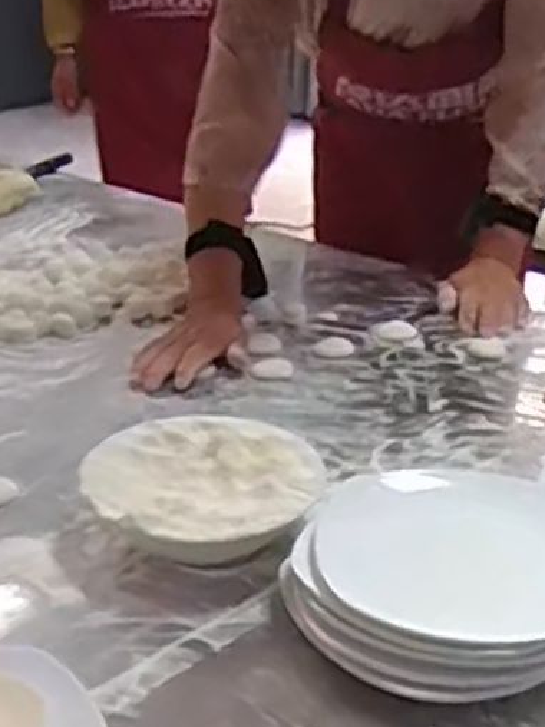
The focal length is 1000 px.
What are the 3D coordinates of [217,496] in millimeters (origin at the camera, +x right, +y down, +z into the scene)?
(-39, 95, 705)

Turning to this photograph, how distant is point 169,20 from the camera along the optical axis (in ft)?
7.65

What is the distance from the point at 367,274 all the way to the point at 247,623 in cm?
73.8

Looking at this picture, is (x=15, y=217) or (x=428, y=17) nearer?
(x=428, y=17)

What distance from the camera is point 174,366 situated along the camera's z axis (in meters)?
1.00

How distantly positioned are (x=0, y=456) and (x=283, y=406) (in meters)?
0.27

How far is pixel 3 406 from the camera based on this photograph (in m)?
0.94

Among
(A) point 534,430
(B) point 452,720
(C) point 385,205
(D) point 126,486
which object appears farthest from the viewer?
(C) point 385,205

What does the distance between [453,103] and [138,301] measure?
1.636ft

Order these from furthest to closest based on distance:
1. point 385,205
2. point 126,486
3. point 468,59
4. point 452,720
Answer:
point 385,205, point 468,59, point 126,486, point 452,720

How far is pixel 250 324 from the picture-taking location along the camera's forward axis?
115.4cm

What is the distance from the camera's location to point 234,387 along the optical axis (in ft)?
3.23

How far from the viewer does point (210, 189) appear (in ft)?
3.71

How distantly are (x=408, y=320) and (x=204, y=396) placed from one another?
30.3 centimetres

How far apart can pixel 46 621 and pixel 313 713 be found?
19.0 centimetres

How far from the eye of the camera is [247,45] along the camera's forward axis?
1.20 metres

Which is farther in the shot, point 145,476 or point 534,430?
point 534,430

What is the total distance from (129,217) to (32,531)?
93.6 cm

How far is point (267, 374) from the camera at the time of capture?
101.1 centimetres

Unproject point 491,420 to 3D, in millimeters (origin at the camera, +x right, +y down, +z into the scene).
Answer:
(198, 54, 926)

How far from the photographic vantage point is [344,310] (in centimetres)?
120.6

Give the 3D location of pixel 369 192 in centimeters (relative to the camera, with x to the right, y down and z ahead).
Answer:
(14.3, -25.4, 156.5)

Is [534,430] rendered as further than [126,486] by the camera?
Yes
